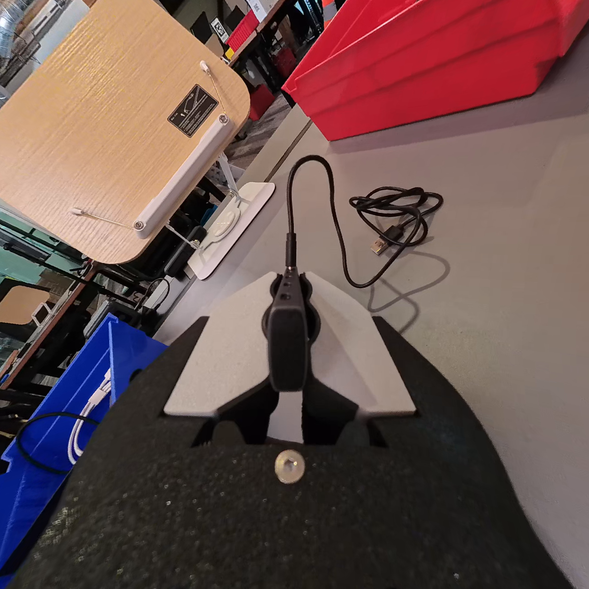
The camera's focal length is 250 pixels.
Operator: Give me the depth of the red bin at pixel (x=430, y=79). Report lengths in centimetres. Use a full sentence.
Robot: The red bin at pixel (x=430, y=79) lies at roughly 23.6 cm from the camera.
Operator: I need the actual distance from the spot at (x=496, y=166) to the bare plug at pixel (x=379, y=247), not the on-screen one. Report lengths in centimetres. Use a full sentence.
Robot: The segment joining the spot at (x=496, y=166) and the bare plug at pixel (x=379, y=247) has a length of 10.7 cm.
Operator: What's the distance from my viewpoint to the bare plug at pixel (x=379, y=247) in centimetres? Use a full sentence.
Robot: From the look of it, the bare plug at pixel (x=379, y=247) is 22.8 cm from the camera.
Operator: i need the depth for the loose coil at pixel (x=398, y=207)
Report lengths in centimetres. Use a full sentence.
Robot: The estimated depth of the loose coil at pixel (x=398, y=207) from the camera is 21.6 cm.
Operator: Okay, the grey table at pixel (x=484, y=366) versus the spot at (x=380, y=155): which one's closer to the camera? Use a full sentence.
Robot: Of the spot at (x=380, y=155) and the grey table at pixel (x=484, y=366), the one nearer the lens is the grey table at pixel (x=484, y=366).
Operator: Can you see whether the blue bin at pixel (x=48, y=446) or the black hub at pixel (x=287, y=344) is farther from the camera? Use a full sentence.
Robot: As for the blue bin at pixel (x=48, y=446) and the black hub at pixel (x=287, y=344), the farther away is the blue bin.
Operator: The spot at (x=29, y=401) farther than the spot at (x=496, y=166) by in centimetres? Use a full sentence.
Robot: The front-to-back separation from the spot at (x=496, y=166) back to the spot at (x=29, y=401) is 50.3 cm.
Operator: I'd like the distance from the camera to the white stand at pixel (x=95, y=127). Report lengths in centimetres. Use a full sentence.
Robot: From the viewpoint of this photo, the white stand at pixel (x=95, y=127) is 33.8 cm away.
